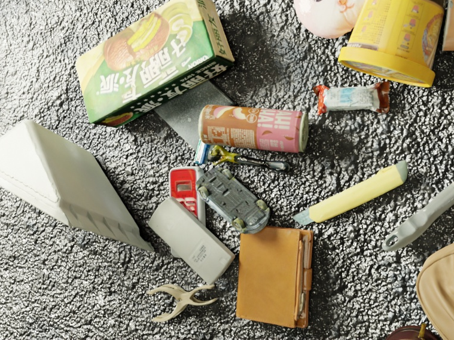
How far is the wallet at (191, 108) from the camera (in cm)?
83.6
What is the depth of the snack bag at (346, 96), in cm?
74.1
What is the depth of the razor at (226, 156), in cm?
79.4
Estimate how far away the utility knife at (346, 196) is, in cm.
73.6
